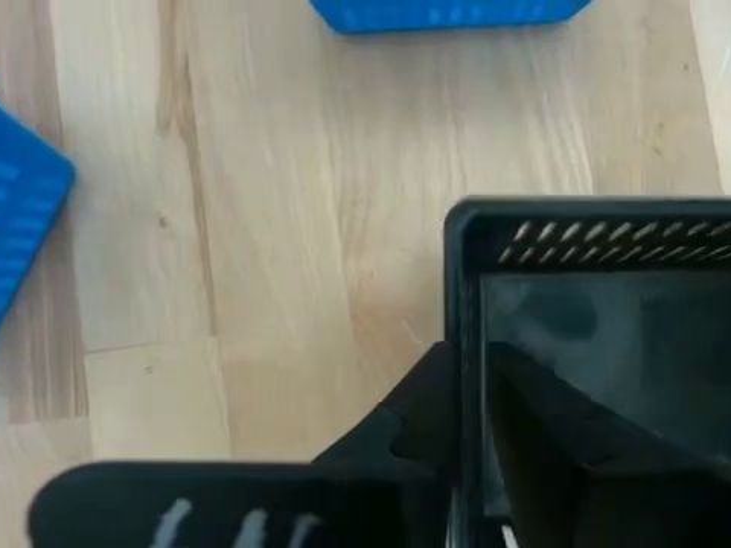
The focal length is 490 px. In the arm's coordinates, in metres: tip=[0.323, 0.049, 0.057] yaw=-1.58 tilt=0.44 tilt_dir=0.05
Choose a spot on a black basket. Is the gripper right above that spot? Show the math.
Black basket: pixel (664, 350)
Going straight down, the gripper lands at: (458, 344)
Gap right in the picture ≈ 0.070 m
Gap up in the picture ≈ -0.002 m
Picture right, in the arm's axes = (cos(yaw), sin(yaw)) = (cos(-1.58), sin(-1.58)) = (-0.009, -1.000)
Picture up, in the arm's axes = (-sin(yaw), cos(yaw)) = (1.000, -0.009)
Move = gap right × picture right + gap up × picture up = 0.070 × (-0.009, -1.000) + (-0.002) × (1.000, -0.009) = (-0.003, -0.070) m
Goal = tip + move = (0.323, 0.049) + (-0.003, -0.070) = (0.320, -0.021) m
Distance to move = √((-0.003)² + (-0.070)²) = 0.070 m
Lined up (within 0.02 m)? 0.070 ≥ 0.02, so no
